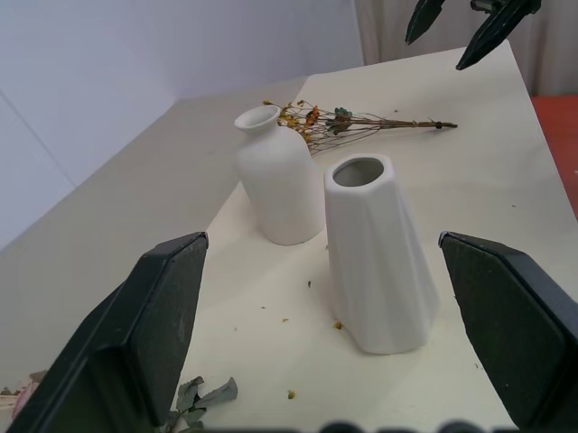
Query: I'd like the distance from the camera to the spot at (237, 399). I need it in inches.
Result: 11.1 in
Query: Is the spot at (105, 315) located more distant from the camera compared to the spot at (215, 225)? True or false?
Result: false
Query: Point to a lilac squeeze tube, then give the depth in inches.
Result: not in frame
